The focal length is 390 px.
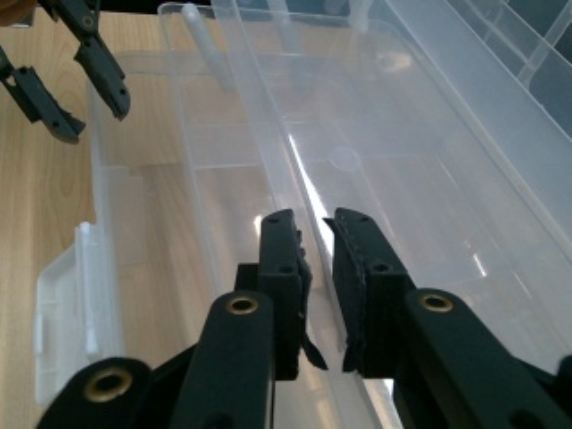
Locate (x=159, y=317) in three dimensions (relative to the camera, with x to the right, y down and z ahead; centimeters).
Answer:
(-8.4, 6.9, 25.8)

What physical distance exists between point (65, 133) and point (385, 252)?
17.7cm

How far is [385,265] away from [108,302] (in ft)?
0.413

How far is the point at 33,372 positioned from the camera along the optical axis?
22.1 centimetres

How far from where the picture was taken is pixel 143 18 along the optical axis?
0.451 meters

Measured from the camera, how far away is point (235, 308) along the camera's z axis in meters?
0.071

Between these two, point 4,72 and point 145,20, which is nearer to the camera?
point 4,72

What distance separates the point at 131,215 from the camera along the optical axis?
29.8cm

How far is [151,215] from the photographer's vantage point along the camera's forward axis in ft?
0.993

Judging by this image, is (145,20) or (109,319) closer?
(109,319)

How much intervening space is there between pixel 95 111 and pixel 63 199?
11.1cm

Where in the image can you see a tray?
[404, 161]

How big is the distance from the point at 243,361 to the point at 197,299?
0.740 ft

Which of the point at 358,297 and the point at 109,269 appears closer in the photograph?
the point at 358,297

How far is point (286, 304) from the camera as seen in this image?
7.8 cm

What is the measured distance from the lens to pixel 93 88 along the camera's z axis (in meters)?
0.223

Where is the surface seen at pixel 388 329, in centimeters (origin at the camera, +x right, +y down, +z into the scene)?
(2.1, 2.3, 7.9)

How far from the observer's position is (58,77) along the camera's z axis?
1.198 feet
